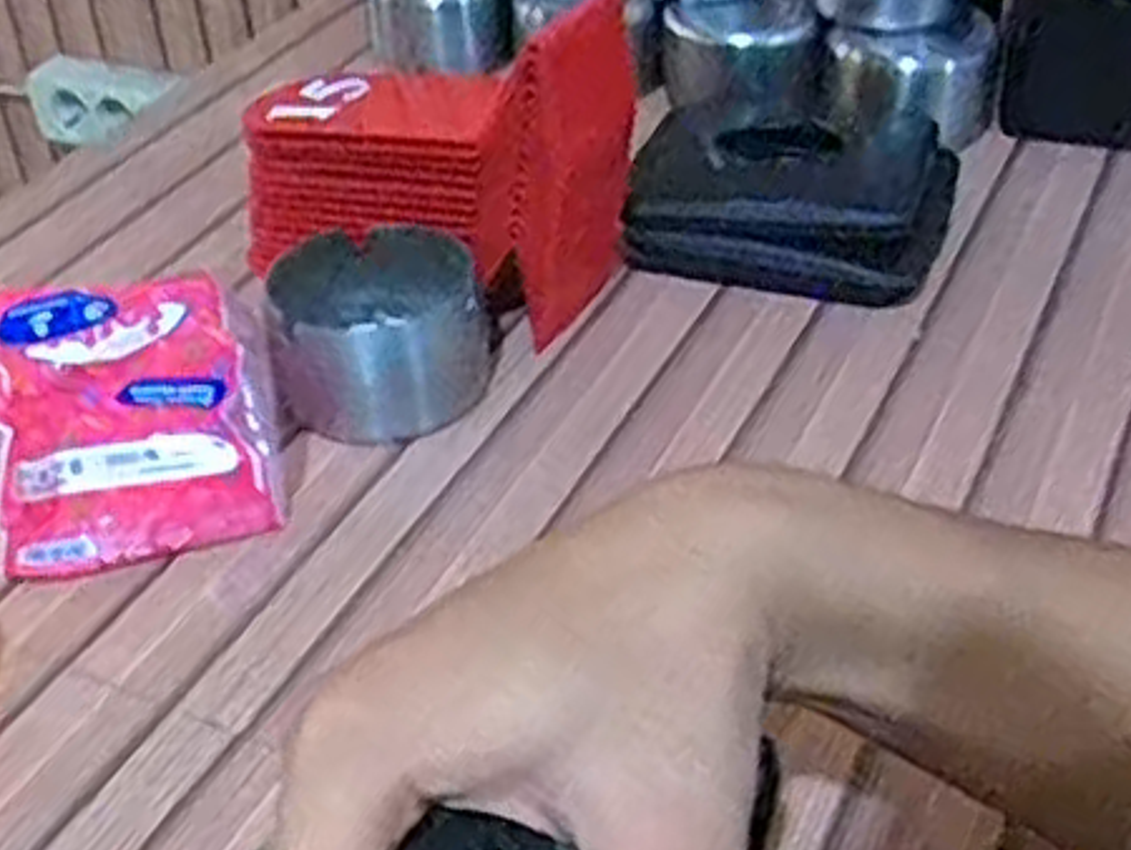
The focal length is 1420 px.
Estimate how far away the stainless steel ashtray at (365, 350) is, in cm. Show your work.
Opposite edges: (267, 335), (493, 335)
True span ≈ 8.7 cm
Apparent span = 493 − 267 = 226 px
Depth = focal length × true span / apparent span = 1420 × 8.7 / 226 = 54.7 cm
